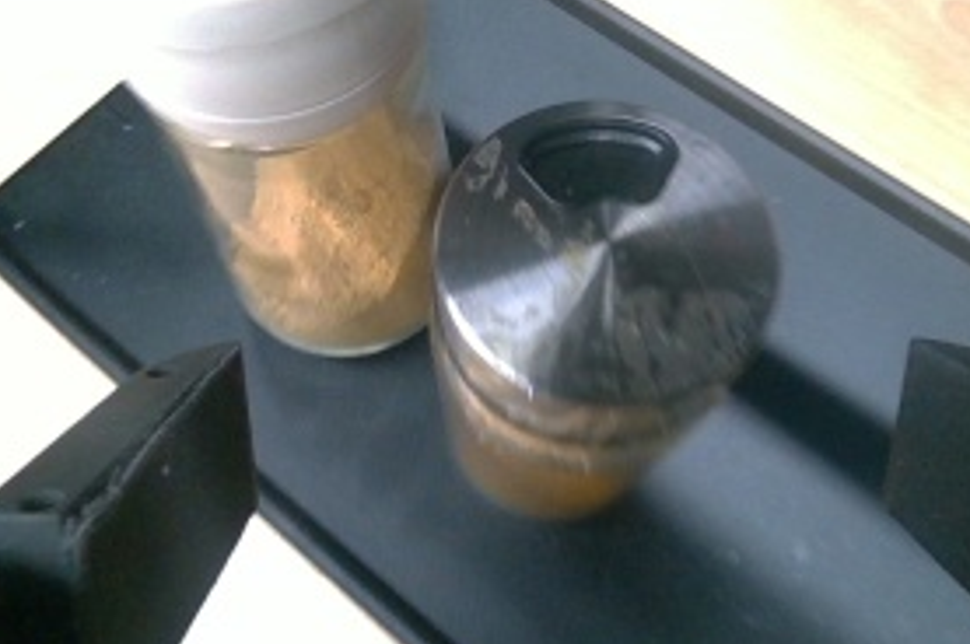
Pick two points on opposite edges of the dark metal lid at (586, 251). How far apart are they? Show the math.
Actual size ≈ 6.0 cm
Opposite edges: (439, 239), (774, 267)
Apparent size = sqrt((774 - 439)^2 + (267 - 239)^2) = 336 px
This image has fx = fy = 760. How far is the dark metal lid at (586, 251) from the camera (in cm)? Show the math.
Depth = focal length * actual size / apparent size = 760 * 6.0 / 336 = 13.6 cm
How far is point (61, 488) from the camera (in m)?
0.064
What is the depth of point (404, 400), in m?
0.241
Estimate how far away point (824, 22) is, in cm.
30.5
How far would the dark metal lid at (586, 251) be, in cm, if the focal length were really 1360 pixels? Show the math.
Depth = focal length * actual size / apparent size = 1360 * 6.0 / 336 = 24.3 cm
